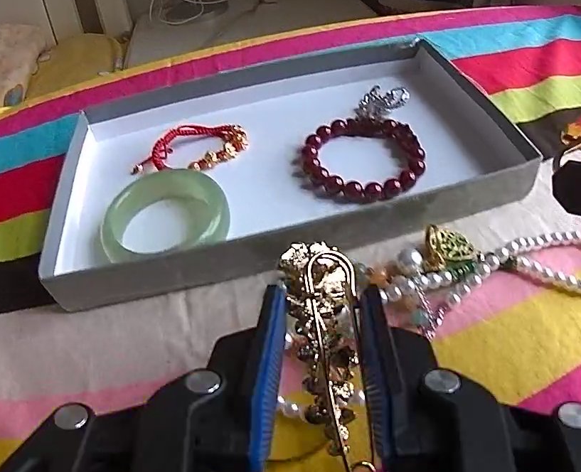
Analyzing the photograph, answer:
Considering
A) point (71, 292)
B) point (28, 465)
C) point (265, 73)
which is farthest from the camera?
point (265, 73)

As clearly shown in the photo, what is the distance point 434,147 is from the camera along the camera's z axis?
28.1 cm

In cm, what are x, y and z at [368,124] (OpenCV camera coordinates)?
(5.3, -7.6, 29.0)

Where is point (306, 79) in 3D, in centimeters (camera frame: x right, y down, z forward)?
(1.2, -12.5, 33.6)

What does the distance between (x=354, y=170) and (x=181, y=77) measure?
0.216 m

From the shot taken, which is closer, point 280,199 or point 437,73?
point 280,199

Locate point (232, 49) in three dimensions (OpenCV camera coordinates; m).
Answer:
(-0.061, -0.188, 0.416)

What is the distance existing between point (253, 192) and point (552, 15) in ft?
1.506

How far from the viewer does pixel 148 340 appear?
21.4 centimetres

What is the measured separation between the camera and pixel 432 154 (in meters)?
0.276

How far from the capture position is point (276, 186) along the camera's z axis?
0.897 feet

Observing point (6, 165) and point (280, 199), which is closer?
point (280, 199)

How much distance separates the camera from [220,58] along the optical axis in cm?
40.7

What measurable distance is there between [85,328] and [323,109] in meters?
0.226

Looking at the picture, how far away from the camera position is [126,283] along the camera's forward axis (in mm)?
216

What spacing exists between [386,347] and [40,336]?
0.700 ft

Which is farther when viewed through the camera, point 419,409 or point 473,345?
point 473,345

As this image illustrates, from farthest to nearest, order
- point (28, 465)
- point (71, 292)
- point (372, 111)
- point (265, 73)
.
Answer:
point (265, 73), point (372, 111), point (71, 292), point (28, 465)

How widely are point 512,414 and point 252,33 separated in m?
0.825

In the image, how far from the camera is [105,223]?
240 mm

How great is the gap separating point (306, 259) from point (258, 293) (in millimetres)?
95

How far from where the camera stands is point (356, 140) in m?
0.294

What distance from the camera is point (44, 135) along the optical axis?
359 mm
